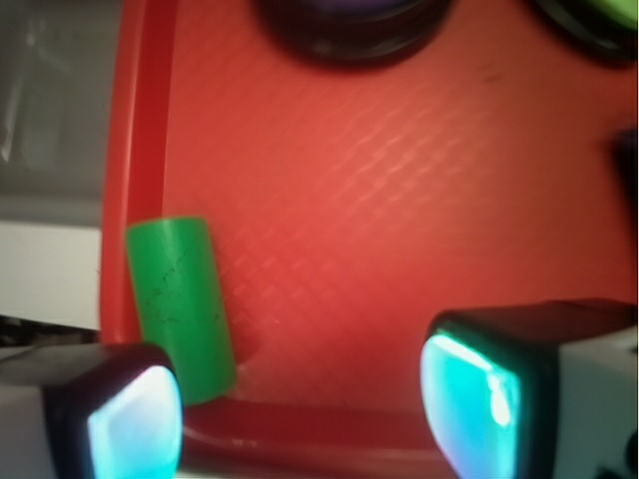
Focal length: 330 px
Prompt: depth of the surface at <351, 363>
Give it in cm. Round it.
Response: 13 cm

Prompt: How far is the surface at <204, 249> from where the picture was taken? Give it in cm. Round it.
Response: 11 cm

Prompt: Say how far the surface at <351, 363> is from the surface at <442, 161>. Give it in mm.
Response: 87 mm

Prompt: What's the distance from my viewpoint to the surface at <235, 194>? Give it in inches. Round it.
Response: 5 in

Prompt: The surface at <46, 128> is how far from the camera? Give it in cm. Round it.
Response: 15 cm

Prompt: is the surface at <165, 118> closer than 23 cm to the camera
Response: yes

